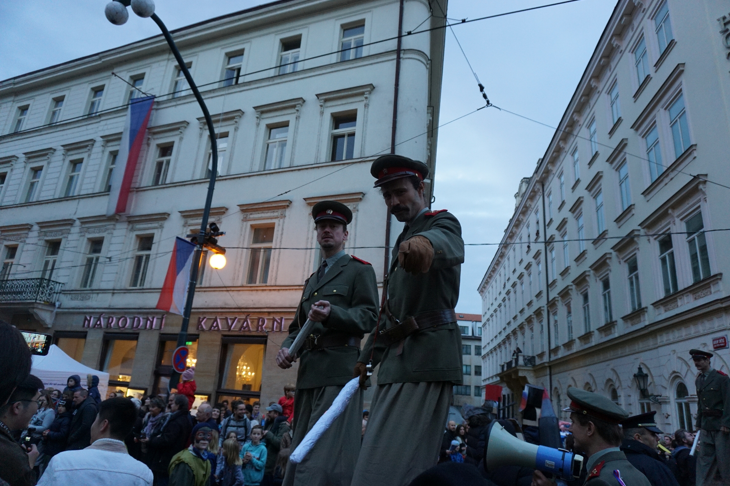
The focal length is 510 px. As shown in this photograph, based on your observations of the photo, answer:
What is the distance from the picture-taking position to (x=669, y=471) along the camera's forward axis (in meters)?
3.90

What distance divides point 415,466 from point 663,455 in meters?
6.89

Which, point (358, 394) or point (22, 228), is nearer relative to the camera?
point (358, 394)

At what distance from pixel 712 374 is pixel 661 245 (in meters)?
11.0

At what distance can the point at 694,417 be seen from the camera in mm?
13000

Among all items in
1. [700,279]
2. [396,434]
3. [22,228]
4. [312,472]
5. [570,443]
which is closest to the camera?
[396,434]

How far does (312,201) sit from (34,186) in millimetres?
14826

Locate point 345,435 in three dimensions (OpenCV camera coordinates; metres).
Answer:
(-0.11, 1.06, 2.81)

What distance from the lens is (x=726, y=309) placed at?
1242 centimetres

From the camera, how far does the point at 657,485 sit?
3.66m

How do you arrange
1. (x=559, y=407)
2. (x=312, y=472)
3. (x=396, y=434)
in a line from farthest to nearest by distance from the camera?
1. (x=559, y=407)
2. (x=312, y=472)
3. (x=396, y=434)

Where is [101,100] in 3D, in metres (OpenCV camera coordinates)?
(-11.84, -6.43, 22.89)

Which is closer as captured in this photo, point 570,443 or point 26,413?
point 26,413

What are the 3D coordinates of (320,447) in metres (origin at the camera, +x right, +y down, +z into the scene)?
(-0.24, 1.10, 2.72)

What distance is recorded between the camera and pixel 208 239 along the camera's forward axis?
37.1 ft

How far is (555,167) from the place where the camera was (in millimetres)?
29730

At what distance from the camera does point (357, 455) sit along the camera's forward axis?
2811 millimetres

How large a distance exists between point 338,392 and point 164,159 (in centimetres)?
1931

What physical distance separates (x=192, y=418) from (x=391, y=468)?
6.73 meters

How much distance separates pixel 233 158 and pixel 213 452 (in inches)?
542

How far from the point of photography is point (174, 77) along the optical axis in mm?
21432

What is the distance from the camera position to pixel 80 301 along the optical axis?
19.1 meters
